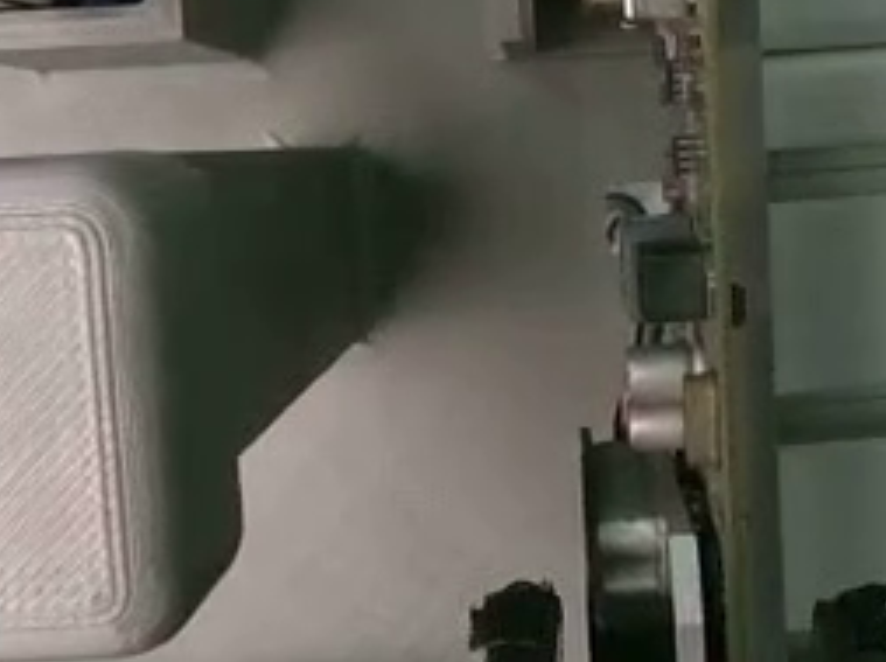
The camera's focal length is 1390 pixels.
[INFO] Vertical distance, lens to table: 217 mm
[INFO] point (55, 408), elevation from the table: 143 mm
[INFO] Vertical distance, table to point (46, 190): 141 mm
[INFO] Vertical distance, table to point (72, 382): 143 mm
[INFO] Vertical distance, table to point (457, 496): 0 mm
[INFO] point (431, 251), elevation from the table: 0 mm
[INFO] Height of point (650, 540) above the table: 75 mm
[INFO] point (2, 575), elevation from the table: 142 mm
